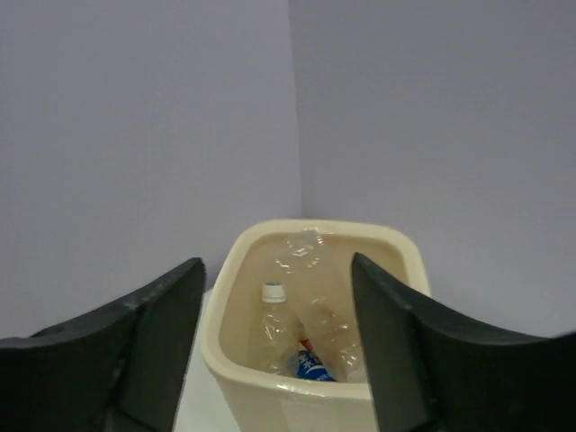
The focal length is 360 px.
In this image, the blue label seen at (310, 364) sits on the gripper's right.
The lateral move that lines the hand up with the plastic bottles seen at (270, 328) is 18 mm to the left.
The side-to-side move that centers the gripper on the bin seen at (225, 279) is 60 mm to the left.
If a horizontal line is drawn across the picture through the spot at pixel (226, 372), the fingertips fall above it.
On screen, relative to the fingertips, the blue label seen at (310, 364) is lower.
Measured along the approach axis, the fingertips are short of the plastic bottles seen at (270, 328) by 94 mm.
